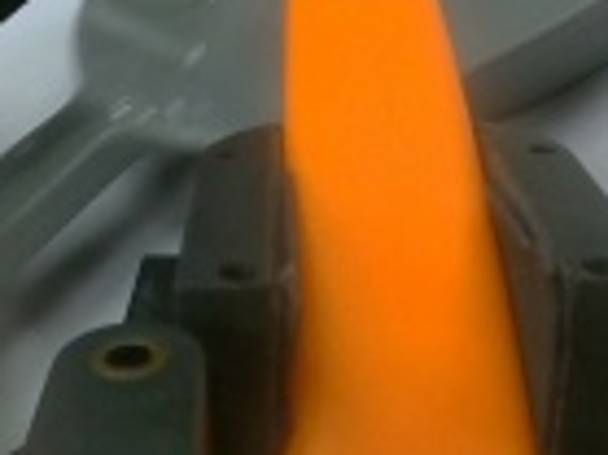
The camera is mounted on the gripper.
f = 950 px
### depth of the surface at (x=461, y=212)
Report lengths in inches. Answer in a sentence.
I'd say 4 in.

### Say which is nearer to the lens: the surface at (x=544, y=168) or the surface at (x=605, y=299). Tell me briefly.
Should be the surface at (x=605, y=299).

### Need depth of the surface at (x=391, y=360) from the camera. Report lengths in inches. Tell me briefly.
3 in from the camera.

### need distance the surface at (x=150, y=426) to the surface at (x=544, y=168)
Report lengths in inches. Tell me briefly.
Around 2 in.

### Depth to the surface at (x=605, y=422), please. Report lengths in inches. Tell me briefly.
Roughly 3 in.

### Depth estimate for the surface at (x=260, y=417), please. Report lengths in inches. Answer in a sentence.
I'd say 3 in.

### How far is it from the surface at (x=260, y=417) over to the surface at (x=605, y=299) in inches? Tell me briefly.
About 1 in, straight-line.

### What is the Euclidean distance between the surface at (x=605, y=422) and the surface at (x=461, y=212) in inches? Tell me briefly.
Just about 1 in.

